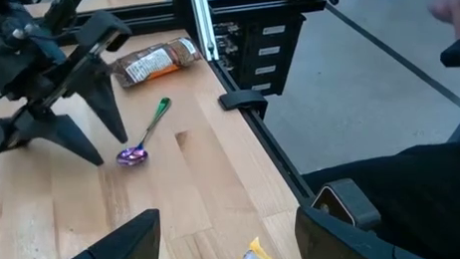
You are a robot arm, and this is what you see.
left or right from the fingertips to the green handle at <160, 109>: left
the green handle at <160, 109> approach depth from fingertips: 12.2 in
